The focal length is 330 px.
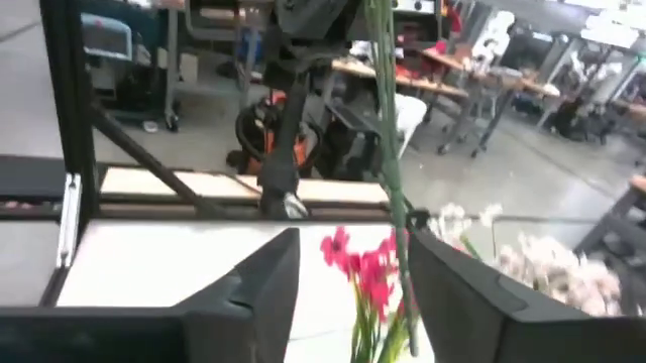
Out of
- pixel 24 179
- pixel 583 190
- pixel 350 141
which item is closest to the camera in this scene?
pixel 24 179

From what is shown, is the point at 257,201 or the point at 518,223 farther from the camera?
the point at 518,223

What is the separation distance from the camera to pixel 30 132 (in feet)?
6.801

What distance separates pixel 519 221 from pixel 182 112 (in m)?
3.156

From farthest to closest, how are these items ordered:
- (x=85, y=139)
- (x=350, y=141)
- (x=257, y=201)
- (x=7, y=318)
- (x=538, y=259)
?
(x=350, y=141) → (x=257, y=201) → (x=85, y=139) → (x=538, y=259) → (x=7, y=318)

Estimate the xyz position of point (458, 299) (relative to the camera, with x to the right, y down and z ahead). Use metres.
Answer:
(0.030, 0.026, 0.072)

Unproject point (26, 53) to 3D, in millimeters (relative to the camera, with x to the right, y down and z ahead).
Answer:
(-2762, -1195, 2984)

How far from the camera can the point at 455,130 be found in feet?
12.398

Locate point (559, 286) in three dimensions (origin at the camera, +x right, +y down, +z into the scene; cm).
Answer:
(24.3, 10.8, 33.4)

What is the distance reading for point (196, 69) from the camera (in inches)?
113.48

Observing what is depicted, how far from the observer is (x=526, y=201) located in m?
3.302

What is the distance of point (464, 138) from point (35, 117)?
14.268 ft

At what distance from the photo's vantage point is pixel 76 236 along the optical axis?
551mm

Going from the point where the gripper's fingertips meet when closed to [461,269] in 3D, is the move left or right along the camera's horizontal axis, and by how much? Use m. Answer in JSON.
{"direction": "right", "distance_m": 0.021}

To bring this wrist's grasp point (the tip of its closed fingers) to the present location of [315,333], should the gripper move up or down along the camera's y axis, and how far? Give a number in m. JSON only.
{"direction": "down", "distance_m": 0.235}

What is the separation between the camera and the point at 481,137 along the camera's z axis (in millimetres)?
4059

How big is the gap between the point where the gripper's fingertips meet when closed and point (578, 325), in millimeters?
70

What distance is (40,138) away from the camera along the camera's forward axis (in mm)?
2044

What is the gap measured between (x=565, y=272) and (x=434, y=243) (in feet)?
1.151

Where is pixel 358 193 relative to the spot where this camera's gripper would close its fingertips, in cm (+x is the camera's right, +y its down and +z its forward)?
(8.7, 1.1, 84.1)

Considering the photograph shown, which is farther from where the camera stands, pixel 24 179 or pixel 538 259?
pixel 24 179

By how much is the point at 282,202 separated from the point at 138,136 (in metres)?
2.082

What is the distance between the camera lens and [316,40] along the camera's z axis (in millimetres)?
229

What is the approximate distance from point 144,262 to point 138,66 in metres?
2.318

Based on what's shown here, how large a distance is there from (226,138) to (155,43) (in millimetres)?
831

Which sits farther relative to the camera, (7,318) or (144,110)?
(144,110)

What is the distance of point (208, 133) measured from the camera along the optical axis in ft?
8.757
